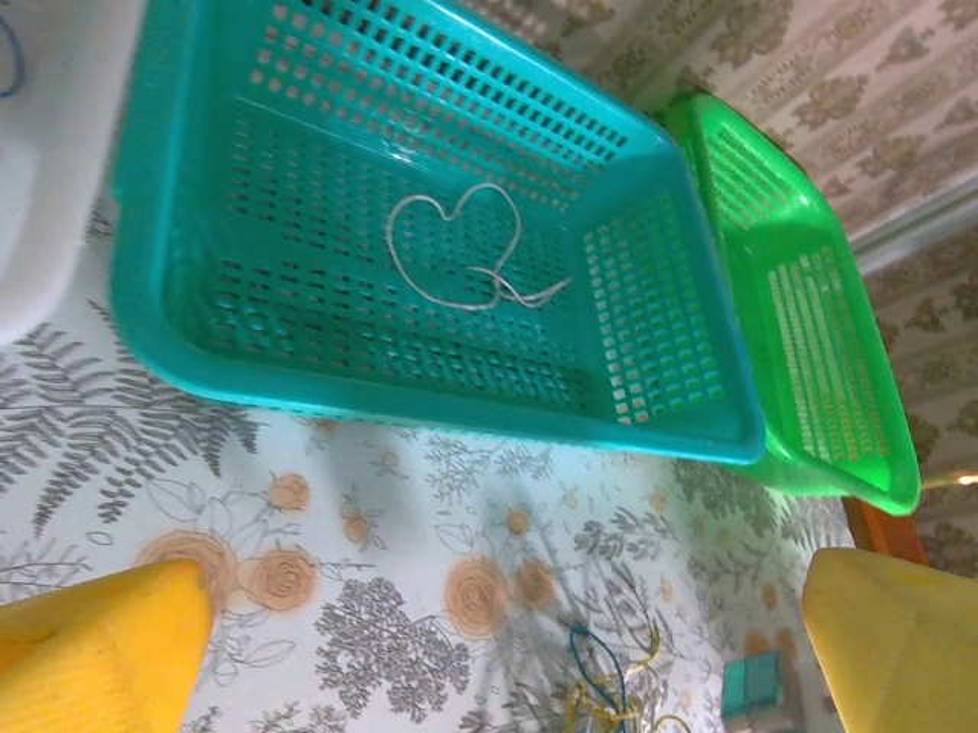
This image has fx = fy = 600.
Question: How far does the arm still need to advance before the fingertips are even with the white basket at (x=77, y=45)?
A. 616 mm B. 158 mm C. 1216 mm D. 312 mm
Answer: B

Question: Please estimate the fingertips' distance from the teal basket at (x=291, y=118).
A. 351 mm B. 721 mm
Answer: A

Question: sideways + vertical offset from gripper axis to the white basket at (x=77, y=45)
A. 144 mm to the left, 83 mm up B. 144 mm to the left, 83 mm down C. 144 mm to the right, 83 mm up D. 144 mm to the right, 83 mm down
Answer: A

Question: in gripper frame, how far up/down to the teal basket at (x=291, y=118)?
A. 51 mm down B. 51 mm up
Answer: B

